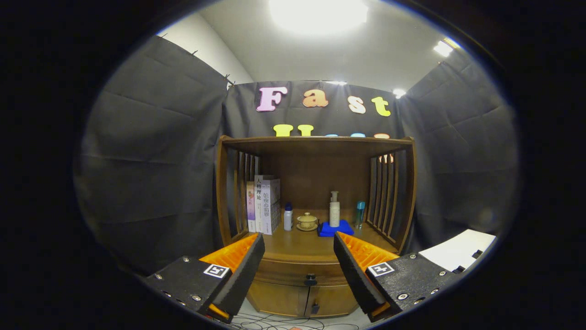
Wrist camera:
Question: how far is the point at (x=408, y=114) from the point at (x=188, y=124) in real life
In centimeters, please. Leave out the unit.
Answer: 186.8

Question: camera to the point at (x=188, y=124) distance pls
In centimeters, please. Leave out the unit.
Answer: 79.4

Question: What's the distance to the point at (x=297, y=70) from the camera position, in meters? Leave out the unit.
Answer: 2.148

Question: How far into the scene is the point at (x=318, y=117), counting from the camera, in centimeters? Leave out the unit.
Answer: 119.5

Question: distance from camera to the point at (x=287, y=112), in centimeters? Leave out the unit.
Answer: 119.7

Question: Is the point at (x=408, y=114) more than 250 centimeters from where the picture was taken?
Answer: no

